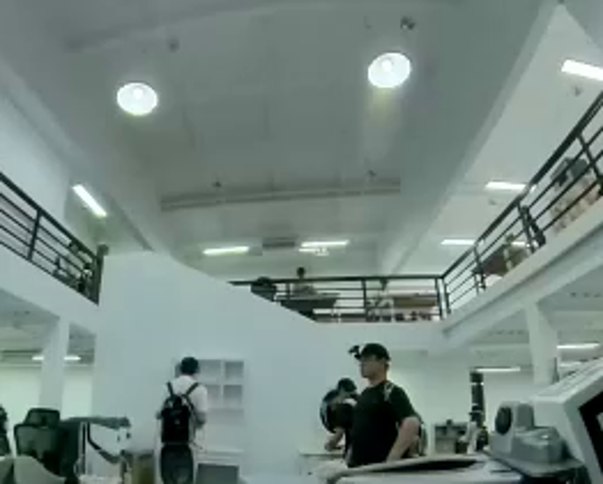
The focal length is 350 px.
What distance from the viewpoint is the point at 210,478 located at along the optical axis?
370.7 centimetres

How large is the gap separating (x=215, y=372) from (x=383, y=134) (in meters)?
5.28

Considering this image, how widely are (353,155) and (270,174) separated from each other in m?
1.73

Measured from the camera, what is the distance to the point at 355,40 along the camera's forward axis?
524.0cm

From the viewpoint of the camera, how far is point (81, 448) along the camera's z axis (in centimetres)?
268.9

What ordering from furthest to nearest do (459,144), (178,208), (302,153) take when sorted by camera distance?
(178,208), (302,153), (459,144)

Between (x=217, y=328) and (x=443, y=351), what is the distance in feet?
14.10

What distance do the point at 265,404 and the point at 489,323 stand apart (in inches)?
148.53

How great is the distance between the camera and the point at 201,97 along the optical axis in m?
5.76

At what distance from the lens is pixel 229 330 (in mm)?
4791

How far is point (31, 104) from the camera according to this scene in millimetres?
3854

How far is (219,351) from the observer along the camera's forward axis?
15.122ft

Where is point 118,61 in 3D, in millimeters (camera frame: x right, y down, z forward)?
(-2513, -2908, 4784)

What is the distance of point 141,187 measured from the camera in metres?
7.27

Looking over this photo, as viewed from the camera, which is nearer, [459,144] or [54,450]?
[54,450]

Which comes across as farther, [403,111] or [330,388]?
[403,111]

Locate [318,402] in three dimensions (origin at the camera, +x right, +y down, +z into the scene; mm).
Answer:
(322, 2099, 4471)

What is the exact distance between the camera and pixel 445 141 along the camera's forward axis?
6332 millimetres

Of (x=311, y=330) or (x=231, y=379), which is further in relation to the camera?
(x=311, y=330)

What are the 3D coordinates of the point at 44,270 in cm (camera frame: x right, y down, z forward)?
(-316.7, 21.0, 362.0)

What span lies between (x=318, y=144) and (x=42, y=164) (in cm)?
493.3

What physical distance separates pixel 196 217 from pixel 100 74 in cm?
452.0

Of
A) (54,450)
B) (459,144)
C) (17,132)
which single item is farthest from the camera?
(459,144)
